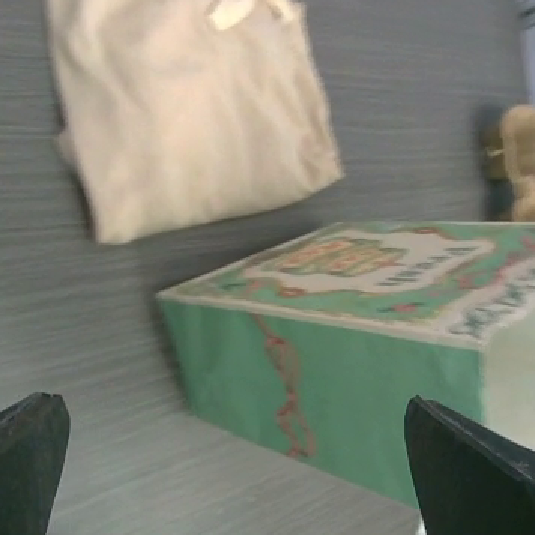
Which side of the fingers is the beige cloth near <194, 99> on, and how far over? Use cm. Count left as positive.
3.5
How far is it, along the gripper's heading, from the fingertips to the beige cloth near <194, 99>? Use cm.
34.9
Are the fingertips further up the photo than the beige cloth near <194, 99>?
no
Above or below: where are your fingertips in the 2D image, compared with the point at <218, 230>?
below
